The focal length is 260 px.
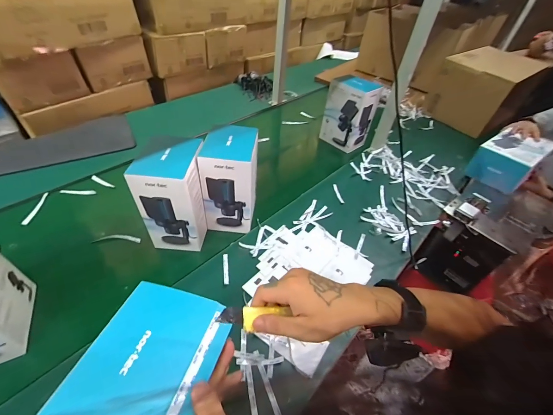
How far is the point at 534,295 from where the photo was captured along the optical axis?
4.658ft

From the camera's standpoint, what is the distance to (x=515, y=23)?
5.182 ft

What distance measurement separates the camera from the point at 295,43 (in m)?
1.801

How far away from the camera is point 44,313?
0.607 meters

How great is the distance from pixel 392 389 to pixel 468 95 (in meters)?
1.245

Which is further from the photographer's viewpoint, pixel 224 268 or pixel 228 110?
pixel 228 110

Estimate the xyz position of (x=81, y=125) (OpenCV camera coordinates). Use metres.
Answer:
(-0.836, -0.350, 1.132)

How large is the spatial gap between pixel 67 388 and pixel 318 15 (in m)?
2.121

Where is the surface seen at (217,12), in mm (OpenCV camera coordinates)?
(-276, -912, 1237)

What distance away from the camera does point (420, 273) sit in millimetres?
972

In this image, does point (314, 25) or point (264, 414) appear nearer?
point (264, 414)

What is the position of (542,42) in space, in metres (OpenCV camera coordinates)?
(1.263, -0.784, 1.253)

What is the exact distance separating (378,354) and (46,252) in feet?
2.558

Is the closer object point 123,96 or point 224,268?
point 224,268

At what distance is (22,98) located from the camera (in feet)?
3.078

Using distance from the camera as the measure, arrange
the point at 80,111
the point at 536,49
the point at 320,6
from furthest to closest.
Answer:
the point at 320,6, the point at 536,49, the point at 80,111

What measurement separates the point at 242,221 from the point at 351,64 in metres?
1.380

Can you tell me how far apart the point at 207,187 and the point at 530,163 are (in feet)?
2.864

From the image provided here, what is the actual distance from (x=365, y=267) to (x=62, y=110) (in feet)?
4.114

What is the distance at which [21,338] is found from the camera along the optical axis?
47.8cm

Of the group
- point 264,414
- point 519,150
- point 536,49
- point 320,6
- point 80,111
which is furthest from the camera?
point 320,6

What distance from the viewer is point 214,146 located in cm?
58.8

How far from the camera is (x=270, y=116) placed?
1372mm
